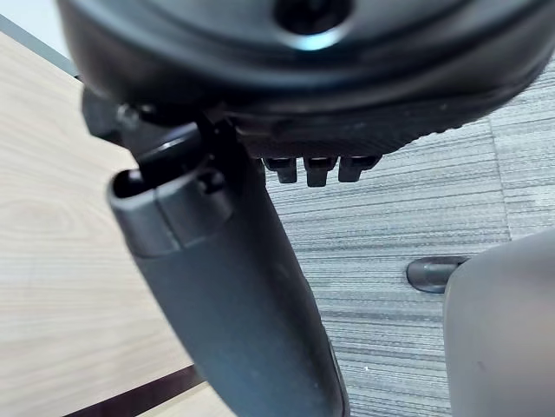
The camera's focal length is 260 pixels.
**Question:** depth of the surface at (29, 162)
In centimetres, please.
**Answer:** 30.9

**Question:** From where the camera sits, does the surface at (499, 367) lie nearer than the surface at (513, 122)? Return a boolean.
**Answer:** true

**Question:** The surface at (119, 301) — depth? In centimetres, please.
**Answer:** 40.0

